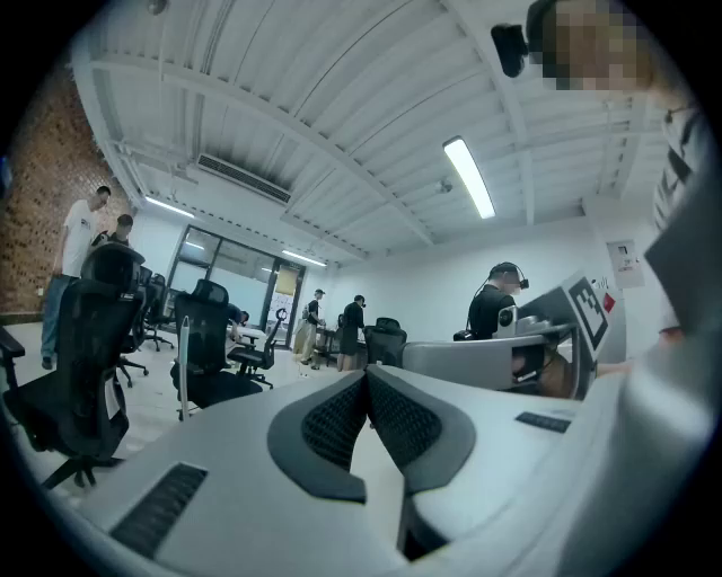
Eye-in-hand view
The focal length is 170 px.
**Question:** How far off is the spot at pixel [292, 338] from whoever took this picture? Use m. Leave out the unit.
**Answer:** 4.68

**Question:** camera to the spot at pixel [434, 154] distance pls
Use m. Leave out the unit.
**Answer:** 1.52

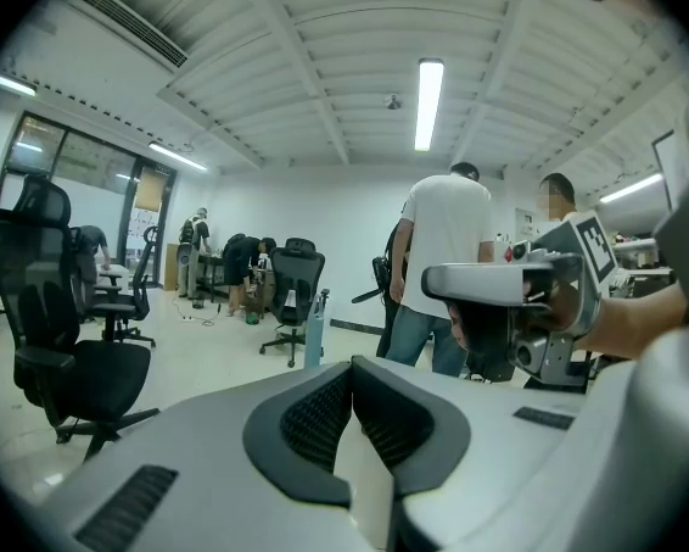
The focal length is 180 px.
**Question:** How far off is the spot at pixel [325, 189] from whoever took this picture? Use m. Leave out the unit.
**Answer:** 2.89

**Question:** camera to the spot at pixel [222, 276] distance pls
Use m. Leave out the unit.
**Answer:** 3.15

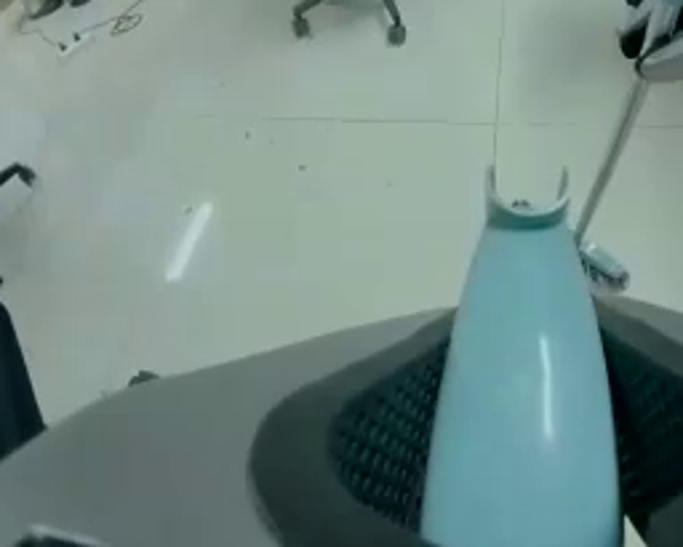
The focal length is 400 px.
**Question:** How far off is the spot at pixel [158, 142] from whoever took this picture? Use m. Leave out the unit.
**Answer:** 1.29

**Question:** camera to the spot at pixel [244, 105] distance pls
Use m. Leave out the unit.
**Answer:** 1.24

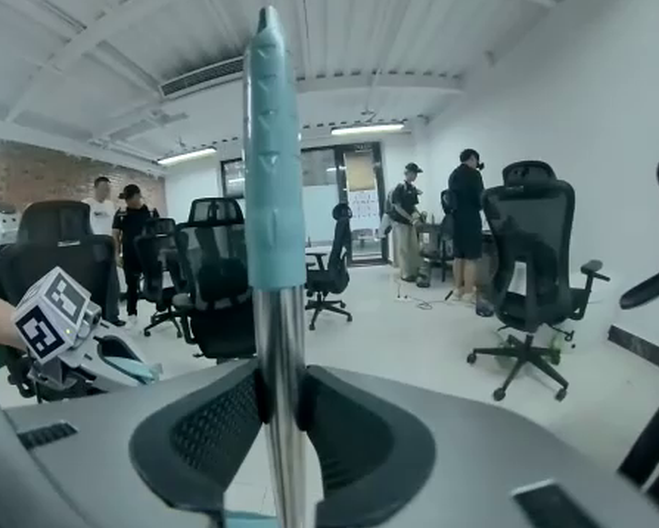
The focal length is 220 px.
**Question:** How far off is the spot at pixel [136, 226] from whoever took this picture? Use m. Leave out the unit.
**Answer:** 1.73

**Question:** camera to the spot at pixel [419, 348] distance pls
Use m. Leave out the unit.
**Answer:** 1.62

